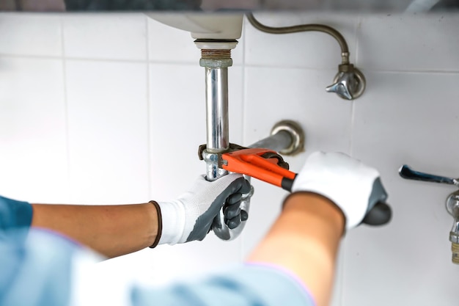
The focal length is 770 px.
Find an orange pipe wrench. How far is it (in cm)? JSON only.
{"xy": [283, 176], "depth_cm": 105.9}
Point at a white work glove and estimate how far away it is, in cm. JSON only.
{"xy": [342, 183], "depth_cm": 94.8}
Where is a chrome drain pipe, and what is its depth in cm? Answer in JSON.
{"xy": [220, 125], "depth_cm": 118.0}
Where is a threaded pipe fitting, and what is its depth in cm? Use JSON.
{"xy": [215, 53], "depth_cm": 114.0}
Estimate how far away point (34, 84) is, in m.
1.61
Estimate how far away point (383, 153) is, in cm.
128.1
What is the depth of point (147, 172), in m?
1.53
